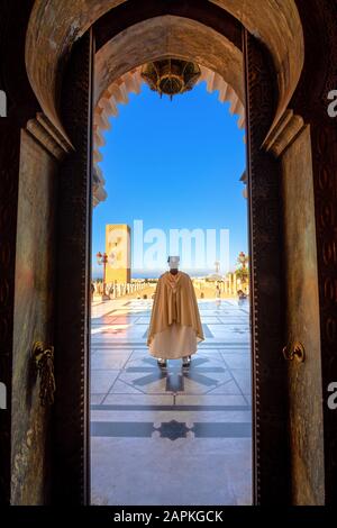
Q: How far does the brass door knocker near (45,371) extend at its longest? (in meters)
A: 0.37
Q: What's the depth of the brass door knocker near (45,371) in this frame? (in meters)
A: 1.85
